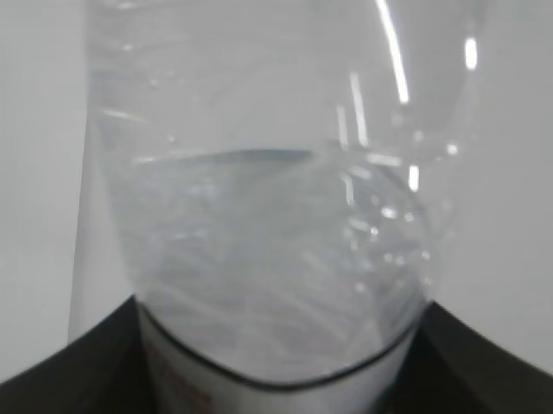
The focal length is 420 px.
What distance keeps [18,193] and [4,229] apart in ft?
0.095

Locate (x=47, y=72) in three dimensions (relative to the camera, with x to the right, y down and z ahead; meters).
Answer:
(-0.187, -0.096, 0.347)

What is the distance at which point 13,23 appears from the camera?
0.359m

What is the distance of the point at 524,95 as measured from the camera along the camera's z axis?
32.3 centimetres

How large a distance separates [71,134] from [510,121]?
0.338 m

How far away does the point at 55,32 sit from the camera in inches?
14.02

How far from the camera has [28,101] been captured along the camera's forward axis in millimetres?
344

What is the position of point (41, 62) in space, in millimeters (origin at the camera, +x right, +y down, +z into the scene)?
(-194, -106, 349)

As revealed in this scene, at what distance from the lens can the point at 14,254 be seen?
1.059ft

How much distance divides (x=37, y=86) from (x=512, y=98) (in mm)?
374

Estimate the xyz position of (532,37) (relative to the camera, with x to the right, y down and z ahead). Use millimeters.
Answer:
(195, -118, 327)

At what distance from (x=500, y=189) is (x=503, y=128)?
47 mm

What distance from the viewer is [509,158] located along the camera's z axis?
0.319 meters

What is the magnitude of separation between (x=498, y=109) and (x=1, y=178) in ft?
1.276

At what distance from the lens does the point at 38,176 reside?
0.331m

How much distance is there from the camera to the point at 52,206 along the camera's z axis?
0.327 metres

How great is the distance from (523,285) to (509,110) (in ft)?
0.428

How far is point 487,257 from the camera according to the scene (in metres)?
0.312
